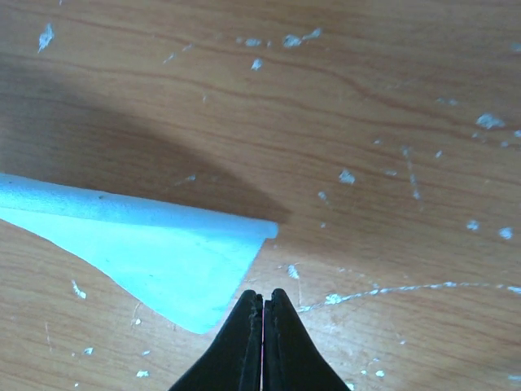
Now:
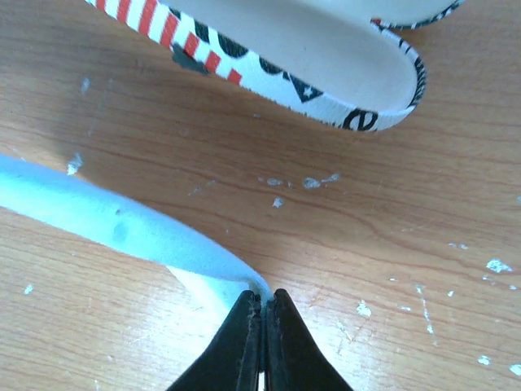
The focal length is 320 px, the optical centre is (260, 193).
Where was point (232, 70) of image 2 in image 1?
out of view
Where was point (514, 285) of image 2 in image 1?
[505, 141]
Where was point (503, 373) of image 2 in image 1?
[492, 238]
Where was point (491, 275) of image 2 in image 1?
[481, 132]
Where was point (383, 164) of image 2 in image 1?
[367, 16]
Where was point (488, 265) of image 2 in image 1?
[478, 122]
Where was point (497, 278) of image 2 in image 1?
[488, 135]
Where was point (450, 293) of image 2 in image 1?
[438, 154]
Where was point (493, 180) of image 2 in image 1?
[486, 26]
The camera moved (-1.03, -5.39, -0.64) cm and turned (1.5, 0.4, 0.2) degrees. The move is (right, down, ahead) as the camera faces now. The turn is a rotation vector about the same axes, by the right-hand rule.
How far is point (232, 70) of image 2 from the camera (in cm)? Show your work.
Same point in image 1: out of view, so can't triangulate
Depth ≈ 9.1 cm
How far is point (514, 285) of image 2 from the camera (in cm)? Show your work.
Same point in image 1: (505, 141)
Lens distortion: small
Corrected for the turn = (505, 141) rotated by (-1.5, -0.4, -0.2) degrees = (500, 149)
Parallax in y = 149 − 285 = -136 px
Pixels from centre = 149 − 193 = -44 px
Depth = (focal length × move down − pixels from centre × move ahead) ÷ parallax = (320 × (-5.39) − (-44) × (-0.64)) ÷ (-136) = (-1724.8 − 28.16) ÷ (-136) = -1752.96 ÷ (-136) = 12.9 cm
